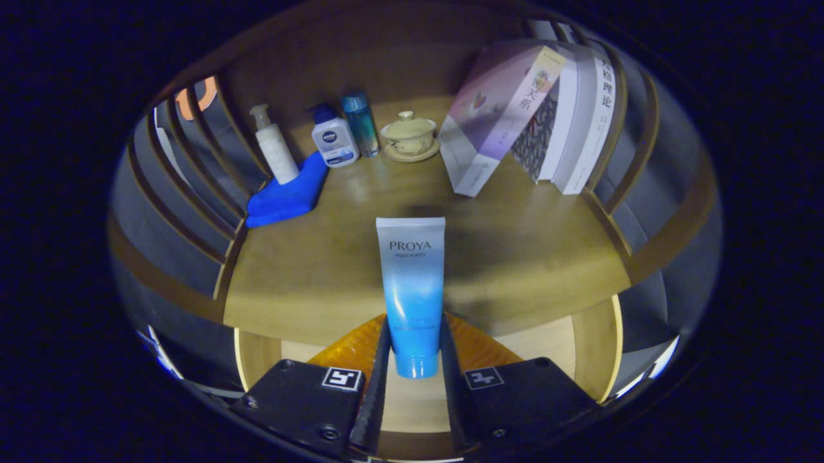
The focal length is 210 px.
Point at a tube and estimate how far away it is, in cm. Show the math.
Position in the image: (412, 289)
Edge pixels: (385, 298), (442, 298)
Size in pixels = 442 - 385 = 57 px
Real size ≈ 3.4 cm
Distance = focal length · real size / size in pixels = 210 · 3.4 / 57 = 12.5 cm
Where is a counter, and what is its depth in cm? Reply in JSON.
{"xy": [528, 257], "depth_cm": 19.0}
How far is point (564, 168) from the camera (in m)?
0.213
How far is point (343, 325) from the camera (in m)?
0.170
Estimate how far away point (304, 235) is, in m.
0.245
